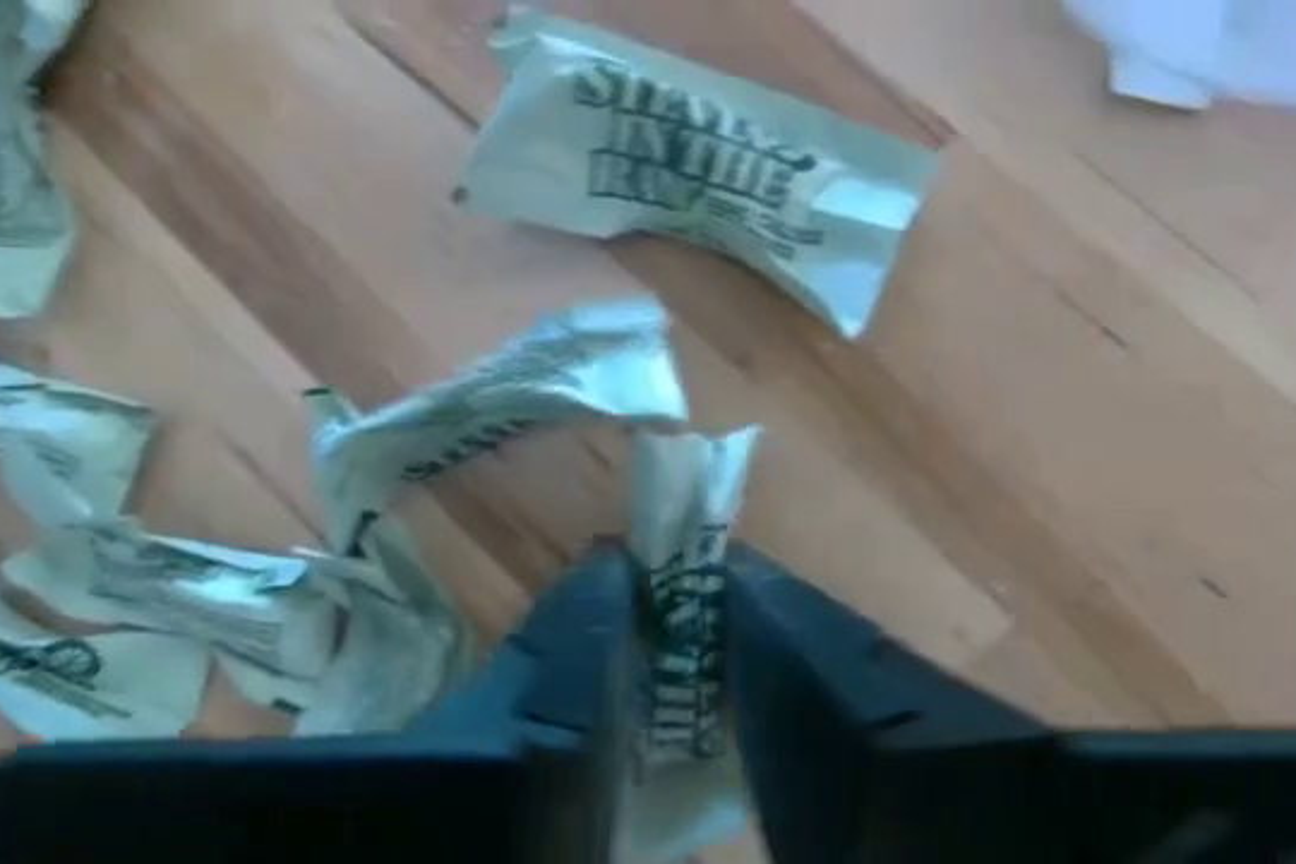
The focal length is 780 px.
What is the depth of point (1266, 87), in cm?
9.3
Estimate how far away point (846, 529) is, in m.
0.102
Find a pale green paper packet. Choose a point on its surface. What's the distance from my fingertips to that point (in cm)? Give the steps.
Where the fingertips would meet: pixel (682, 567), depth ≈ 10.9 cm
Pale green paper packet: pixel (771, 181), depth ≈ 9.6 cm
Forward = object depth − fingertip depth = 9.6 − 10.9 = -1.3 cm
Right of the fingertips ≈ 1.0 cm
Down from the fingertips ≈ -5.0 cm
Straight-line distance = √(forward² + right² + down²) = √((-1.3)² + 1.0² + (-5.0)²) = 5.3 cm
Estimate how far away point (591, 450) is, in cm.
10.5
